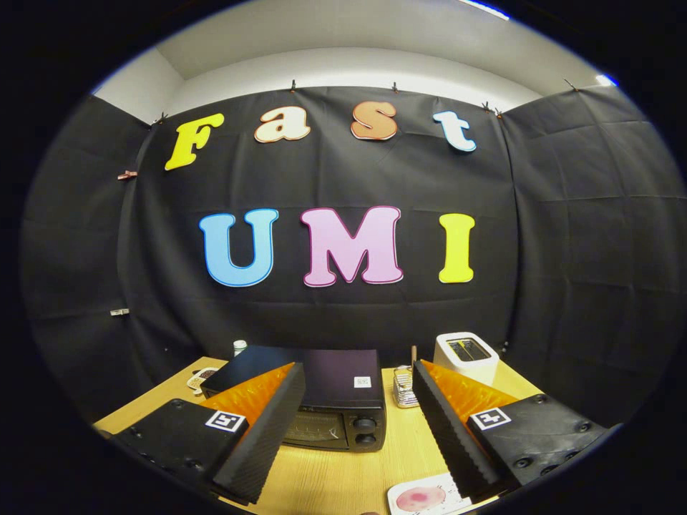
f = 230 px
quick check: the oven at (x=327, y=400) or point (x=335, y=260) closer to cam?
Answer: the oven at (x=327, y=400)
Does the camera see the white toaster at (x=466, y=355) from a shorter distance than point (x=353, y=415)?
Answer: no
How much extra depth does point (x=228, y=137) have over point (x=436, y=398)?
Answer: 29.0 inches
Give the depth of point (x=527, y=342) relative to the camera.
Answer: 29.9 inches
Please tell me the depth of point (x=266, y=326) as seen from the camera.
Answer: 32.1 inches
